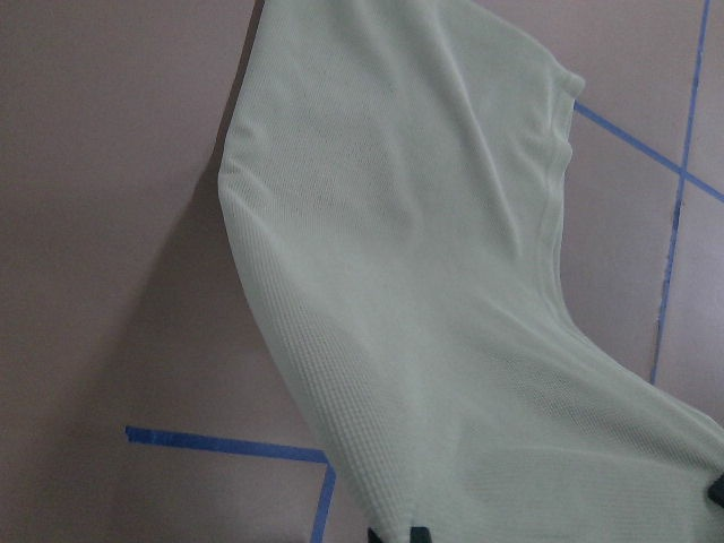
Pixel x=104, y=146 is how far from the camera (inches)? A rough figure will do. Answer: about 14 in
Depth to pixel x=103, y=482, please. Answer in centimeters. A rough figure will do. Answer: about 34 cm
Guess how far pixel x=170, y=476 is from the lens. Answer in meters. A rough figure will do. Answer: about 0.36 m
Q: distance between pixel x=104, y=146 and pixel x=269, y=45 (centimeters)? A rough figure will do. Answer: about 14 cm
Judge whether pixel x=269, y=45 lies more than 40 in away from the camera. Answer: no
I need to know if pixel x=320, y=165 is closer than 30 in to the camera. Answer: yes
